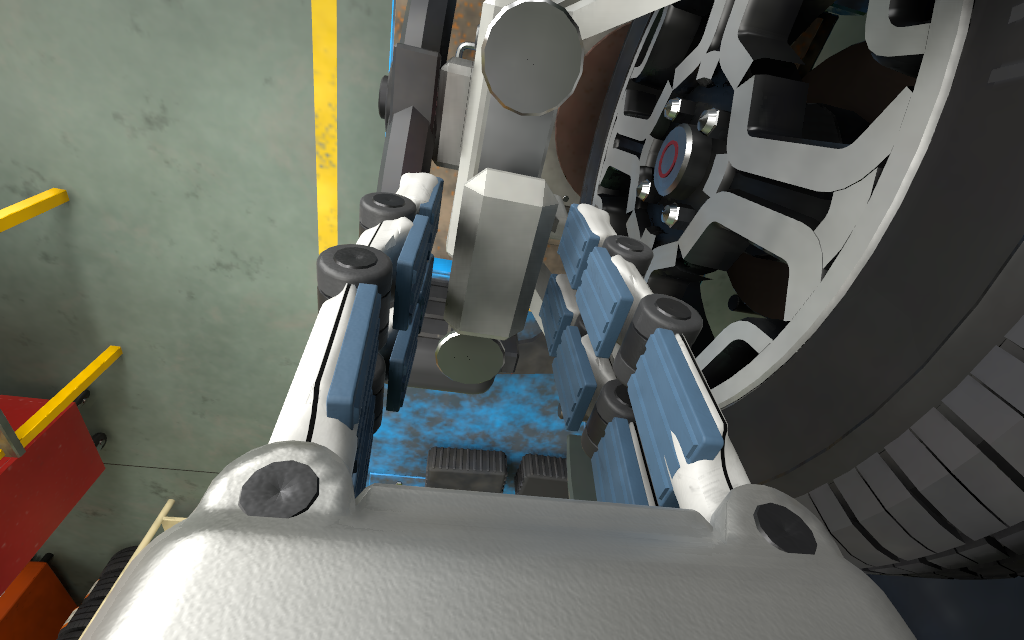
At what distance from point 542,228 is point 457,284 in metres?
0.035

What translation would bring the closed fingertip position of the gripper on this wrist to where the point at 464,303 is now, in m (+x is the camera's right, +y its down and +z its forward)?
(-0.011, 0.008, 0.005)

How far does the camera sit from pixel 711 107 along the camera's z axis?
35.5 cm

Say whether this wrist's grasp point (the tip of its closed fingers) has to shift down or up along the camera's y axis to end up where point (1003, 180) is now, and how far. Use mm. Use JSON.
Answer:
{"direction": "up", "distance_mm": 31}

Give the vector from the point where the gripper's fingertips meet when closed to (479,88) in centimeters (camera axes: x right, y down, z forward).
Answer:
(-1.3, -11.6, 10.1)

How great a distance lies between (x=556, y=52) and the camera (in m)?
0.136

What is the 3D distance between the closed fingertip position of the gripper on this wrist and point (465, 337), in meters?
0.054

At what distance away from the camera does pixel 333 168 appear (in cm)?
155.7

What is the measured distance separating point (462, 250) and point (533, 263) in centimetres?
2.4

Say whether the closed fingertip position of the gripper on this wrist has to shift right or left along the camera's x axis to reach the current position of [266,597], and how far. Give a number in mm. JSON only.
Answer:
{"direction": "left", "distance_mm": 16}

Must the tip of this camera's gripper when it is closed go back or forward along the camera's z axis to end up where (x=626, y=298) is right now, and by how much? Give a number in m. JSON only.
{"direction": "back", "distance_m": 0.042}

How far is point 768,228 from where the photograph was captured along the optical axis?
25.2cm

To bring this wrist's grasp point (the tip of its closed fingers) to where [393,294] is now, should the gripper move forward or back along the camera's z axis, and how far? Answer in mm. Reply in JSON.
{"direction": "back", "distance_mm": 33}

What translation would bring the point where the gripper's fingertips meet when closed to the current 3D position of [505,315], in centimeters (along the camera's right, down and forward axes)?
(0.3, 1.2, 0.9)

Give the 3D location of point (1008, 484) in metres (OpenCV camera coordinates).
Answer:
(0.164, 0.054, 0.148)

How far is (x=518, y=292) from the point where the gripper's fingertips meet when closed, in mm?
9

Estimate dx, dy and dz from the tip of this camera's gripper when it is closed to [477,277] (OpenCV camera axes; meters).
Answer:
(-0.007, -0.001, 0.000)

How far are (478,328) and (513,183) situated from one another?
52 millimetres

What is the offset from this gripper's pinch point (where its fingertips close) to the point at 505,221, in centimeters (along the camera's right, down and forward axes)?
(0.3, -1.7, -1.1)

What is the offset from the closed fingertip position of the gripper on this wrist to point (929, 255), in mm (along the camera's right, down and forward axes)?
(156, -10, 15)
